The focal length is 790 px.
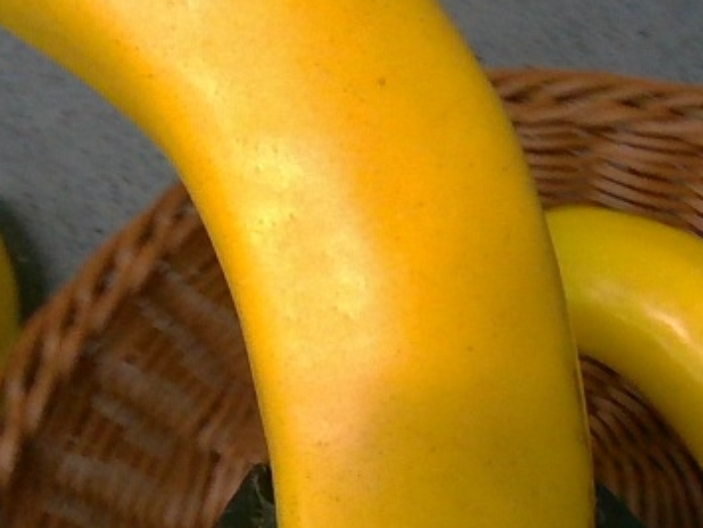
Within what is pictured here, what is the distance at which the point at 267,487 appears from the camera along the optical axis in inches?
3.55

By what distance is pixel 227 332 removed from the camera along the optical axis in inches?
8.67

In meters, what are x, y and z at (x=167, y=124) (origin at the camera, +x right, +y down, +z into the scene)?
(-0.018, -0.014, 0.080)

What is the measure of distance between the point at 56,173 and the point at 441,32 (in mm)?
256

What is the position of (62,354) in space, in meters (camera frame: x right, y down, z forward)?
(-0.068, 0.021, 0.184)

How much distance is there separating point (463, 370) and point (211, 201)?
1.17 inches

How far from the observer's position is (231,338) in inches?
8.72

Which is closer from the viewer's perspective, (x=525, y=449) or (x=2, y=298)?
(x=525, y=449)

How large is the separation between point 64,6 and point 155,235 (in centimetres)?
12.4

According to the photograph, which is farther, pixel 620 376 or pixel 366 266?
pixel 620 376

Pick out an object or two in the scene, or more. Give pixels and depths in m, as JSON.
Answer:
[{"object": "banana", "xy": [362, 276], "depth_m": 0.071}]

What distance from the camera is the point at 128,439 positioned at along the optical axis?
0.200 meters

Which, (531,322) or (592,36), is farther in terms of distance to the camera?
(592,36)

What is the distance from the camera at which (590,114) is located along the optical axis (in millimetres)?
213

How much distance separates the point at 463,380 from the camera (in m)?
0.070

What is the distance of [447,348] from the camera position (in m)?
0.070

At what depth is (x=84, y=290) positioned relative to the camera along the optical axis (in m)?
0.192

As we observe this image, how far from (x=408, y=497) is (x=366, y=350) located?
0.044 feet
